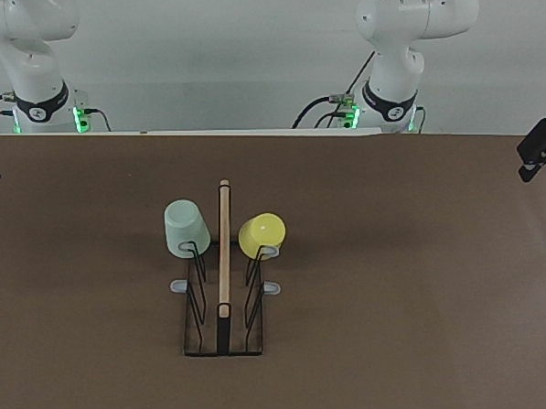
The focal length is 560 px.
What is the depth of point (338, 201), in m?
1.144
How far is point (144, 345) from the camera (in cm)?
95.2
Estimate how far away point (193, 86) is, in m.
1.916
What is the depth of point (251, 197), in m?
1.147
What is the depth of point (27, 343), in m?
0.949
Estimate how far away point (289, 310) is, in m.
0.996
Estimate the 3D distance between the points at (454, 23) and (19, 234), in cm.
95.9
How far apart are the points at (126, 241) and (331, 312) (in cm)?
40.6
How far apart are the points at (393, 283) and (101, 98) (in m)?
1.293
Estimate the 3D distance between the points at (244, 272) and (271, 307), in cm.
8.7
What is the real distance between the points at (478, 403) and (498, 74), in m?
1.421
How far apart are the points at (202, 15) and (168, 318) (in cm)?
108.5
